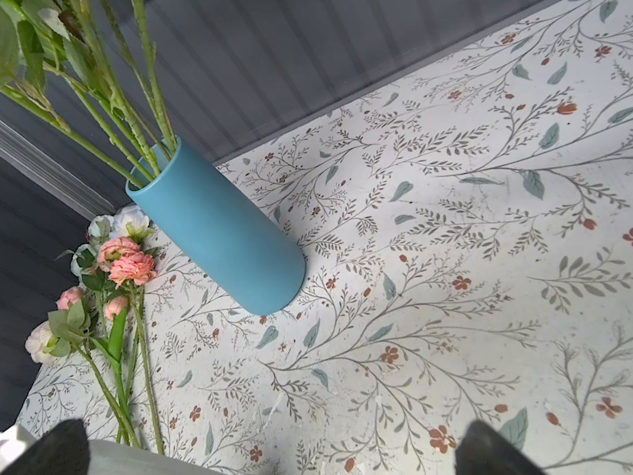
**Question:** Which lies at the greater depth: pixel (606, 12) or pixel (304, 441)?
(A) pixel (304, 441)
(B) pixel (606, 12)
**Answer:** B

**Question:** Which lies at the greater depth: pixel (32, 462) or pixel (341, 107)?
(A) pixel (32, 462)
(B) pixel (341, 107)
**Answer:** B

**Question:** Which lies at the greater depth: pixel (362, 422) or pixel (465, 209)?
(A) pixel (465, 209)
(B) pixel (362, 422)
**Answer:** A

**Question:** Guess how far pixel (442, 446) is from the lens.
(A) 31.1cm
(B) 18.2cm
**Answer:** A

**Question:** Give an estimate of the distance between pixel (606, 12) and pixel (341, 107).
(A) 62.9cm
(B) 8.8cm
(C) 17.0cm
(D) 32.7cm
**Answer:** D

